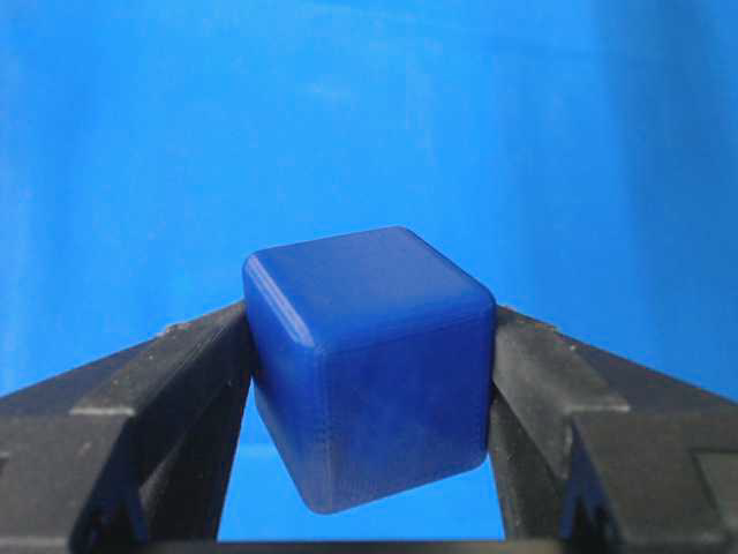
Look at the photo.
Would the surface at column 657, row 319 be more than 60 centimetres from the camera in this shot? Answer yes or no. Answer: no
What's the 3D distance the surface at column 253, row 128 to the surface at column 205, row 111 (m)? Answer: roughly 0.029 metres
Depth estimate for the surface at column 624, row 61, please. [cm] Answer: roughly 50.8 centimetres
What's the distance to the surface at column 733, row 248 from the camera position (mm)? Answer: roughly 489 millimetres
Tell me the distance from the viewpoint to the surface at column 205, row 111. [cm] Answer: roughly 43.9 centimetres
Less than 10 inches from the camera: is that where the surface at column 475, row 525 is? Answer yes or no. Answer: no
